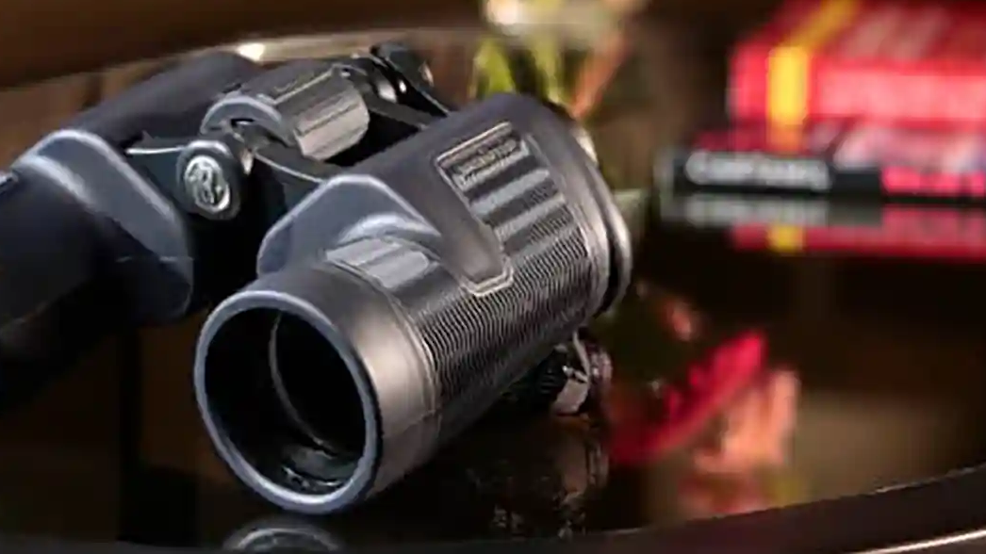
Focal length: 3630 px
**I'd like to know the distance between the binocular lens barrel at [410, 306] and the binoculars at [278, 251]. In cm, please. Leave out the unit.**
5.5

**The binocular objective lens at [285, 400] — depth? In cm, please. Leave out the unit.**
85.5

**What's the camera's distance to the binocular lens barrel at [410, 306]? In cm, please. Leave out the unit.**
83.4

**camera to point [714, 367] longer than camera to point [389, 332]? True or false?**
true

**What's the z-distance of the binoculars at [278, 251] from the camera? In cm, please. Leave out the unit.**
87.7

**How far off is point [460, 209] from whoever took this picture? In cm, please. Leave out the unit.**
86.5

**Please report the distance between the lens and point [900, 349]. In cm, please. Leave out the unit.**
97.8

